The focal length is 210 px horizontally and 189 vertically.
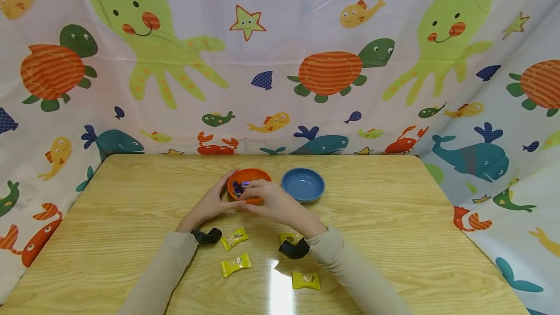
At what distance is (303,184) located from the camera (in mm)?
566

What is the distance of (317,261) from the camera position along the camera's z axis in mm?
368

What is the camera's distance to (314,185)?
1.857 feet

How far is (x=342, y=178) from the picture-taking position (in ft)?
2.091

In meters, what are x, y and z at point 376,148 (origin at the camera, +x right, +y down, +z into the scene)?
(0.322, -0.035, 0.695)

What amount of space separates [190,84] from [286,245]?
1.390 feet

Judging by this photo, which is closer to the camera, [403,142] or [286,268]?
[286,268]

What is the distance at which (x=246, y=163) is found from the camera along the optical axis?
2.147ft

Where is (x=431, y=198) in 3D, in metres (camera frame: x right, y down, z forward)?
(0.425, 0.125, 0.592)

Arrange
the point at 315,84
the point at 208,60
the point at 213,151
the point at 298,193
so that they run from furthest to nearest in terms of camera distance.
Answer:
the point at 213,151
the point at 298,193
the point at 315,84
the point at 208,60

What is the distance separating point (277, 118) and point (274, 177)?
7.20 inches

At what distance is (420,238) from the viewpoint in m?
0.512

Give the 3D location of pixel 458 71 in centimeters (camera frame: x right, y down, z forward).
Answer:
(44.1, -23.5, 52.1)

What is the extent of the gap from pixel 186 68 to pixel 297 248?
0.454m

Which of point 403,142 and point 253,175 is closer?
point 253,175

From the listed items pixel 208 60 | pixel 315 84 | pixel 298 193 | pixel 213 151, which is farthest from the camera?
pixel 213 151

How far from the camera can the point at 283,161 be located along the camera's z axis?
674mm

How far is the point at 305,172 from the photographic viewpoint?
0.585 meters

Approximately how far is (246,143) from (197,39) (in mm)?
299

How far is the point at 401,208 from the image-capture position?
1.868ft

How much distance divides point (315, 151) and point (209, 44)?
439 mm

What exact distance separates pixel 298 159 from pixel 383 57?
0.372 m
